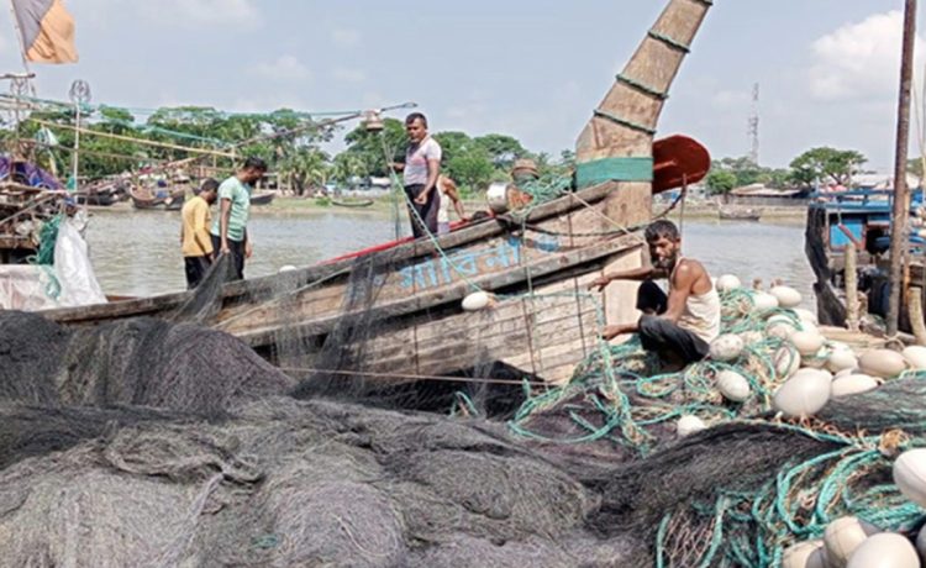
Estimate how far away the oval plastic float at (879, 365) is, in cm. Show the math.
Endpoints: (858, 363), (906, 364)
True size ≈ 24.4 cm
Apparent size = sqrt((906 - 858)^2 + (364 - 363)^2) = 48 px
Focal length ≈ 900 px
Distance = focal length * true size / apparent size = 900 * 24.4 / 48 = 457.5 cm
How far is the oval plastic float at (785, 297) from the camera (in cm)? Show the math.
Endpoints: (770, 293), (801, 293)
True size ≈ 23.6 cm
Apparent size = 801 - 770 = 31 px
Distance = focal length * true size / apparent size = 900 * 23.6 / 31 = 685.2 cm
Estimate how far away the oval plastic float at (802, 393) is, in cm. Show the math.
Endpoints: (773, 395), (830, 395)
True size ≈ 23.3 cm
Apparent size = 830 - 773 = 57 px
Distance = focal length * true size / apparent size = 900 * 23.3 / 57 = 367.9 cm
